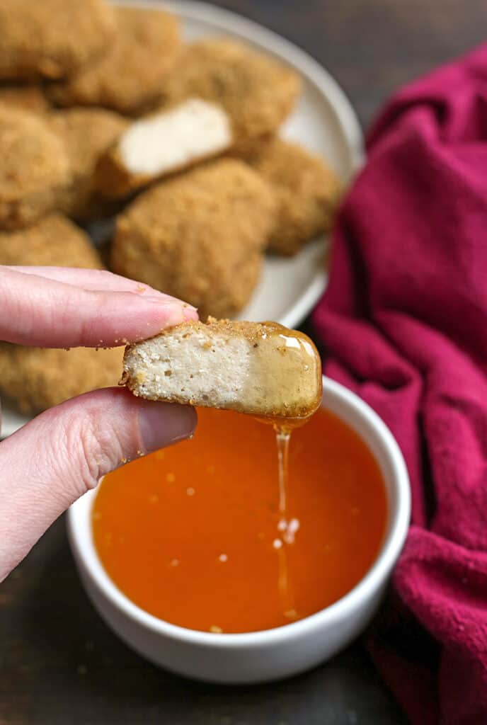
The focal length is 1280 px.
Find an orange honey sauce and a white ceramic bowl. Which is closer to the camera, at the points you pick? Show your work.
Orange honey sauce: pixel (238, 526), depth ~ 37.1 cm
White ceramic bowl: pixel (270, 641), depth ~ 33.6 cm
Compare the depths: 33.6 < 37.1
Closer to the camera: white ceramic bowl
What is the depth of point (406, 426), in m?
0.39
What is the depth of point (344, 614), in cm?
34.2
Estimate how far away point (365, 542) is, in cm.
36.5
